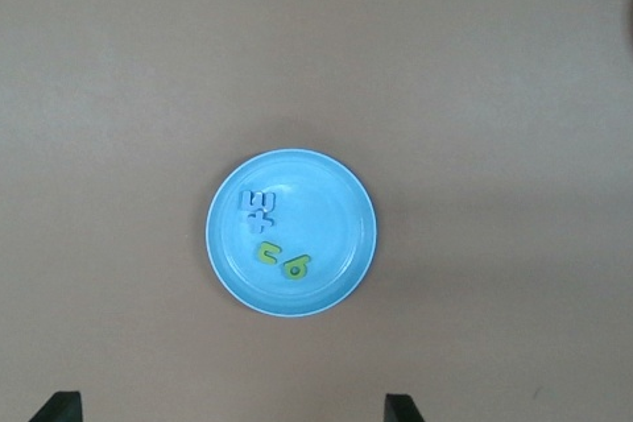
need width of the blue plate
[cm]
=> 20.1 centimeters
